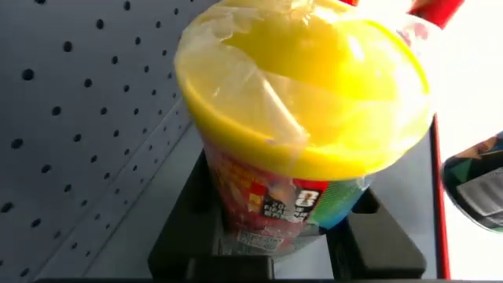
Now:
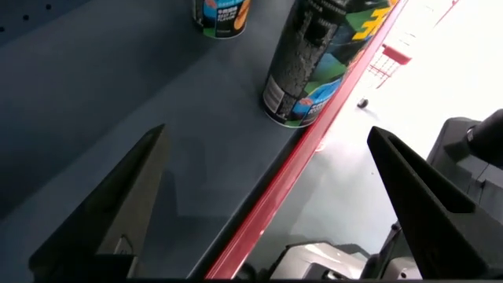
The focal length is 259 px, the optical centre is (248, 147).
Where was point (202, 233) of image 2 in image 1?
out of view
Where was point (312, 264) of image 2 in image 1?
out of view
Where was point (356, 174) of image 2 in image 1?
hidden
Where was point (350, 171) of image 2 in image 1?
hidden
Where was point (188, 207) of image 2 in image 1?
out of view
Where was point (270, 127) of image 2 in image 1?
out of view
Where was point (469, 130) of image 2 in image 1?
out of view
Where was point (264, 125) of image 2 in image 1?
out of view
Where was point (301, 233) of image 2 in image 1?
out of view
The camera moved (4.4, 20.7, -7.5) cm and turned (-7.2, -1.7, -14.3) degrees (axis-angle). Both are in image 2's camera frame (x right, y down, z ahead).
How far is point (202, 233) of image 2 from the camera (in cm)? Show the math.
Match in image 1: out of view, so can't triangulate
Depth ≈ 20.7 cm
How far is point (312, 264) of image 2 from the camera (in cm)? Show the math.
Match in image 1: out of view, so can't triangulate
Depth ≈ 91.8 cm
